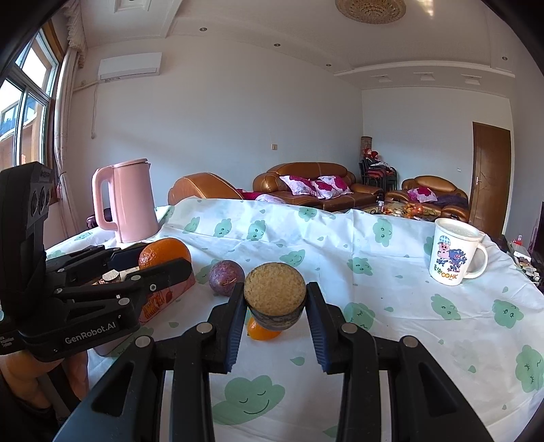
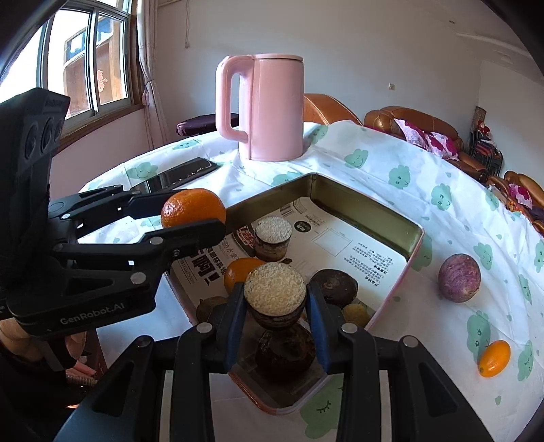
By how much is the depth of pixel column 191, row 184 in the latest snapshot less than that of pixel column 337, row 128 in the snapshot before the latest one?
3.32 m

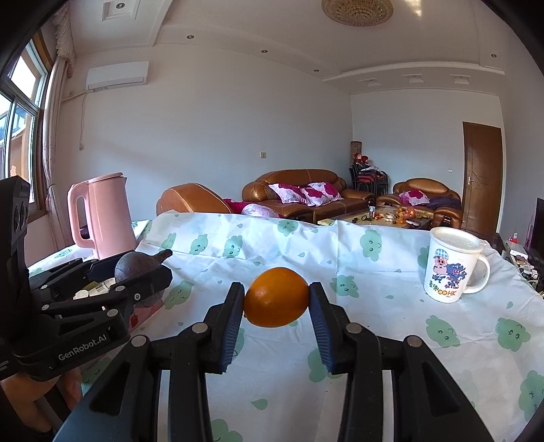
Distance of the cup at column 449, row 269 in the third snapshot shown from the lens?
~0.21 m

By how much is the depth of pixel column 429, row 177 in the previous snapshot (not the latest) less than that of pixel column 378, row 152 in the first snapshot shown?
3.67 m

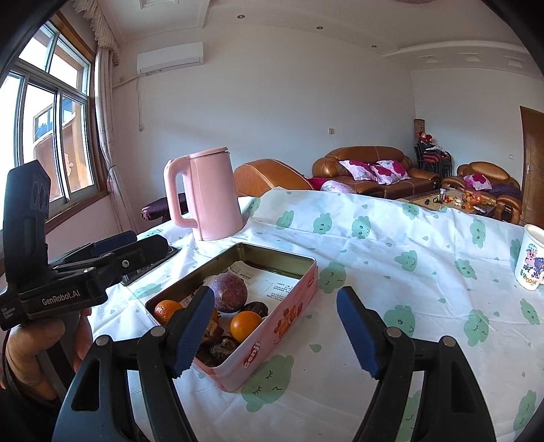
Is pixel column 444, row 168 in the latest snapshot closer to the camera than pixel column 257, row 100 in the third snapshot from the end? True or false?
False

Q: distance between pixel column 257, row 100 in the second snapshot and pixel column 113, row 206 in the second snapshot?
~0.31 m

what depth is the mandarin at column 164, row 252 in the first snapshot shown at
~0.15 m

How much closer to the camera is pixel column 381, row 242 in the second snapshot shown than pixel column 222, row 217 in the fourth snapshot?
0.28 m

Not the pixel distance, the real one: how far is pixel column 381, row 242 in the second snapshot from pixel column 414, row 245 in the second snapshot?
~0.04 m

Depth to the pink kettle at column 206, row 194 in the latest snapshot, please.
~0.46 m

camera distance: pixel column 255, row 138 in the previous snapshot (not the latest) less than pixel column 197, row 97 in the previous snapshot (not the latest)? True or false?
False

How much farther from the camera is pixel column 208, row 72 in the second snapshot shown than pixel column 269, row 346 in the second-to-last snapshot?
1.38 m

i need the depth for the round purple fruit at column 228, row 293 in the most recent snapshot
~0.23 m

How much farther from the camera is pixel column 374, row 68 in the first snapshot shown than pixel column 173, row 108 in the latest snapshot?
0.71 m

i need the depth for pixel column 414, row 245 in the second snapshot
~0.17 m

